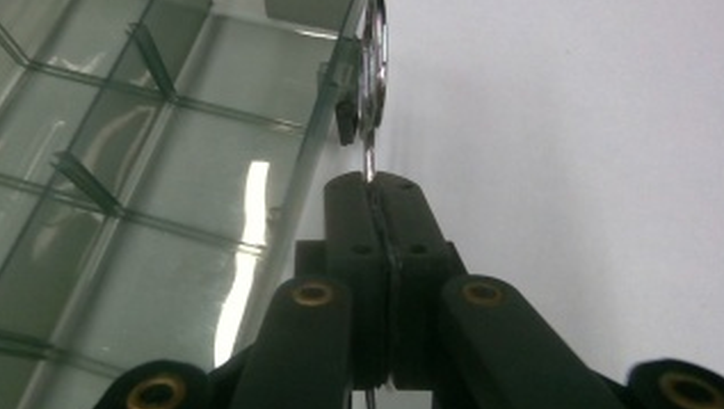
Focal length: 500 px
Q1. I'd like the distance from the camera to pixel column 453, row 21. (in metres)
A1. That's 0.215 m.

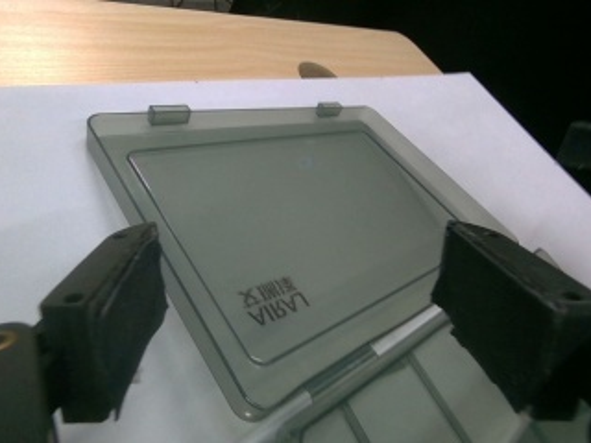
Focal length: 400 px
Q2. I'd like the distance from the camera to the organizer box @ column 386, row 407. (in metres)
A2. That's 0.169 m.

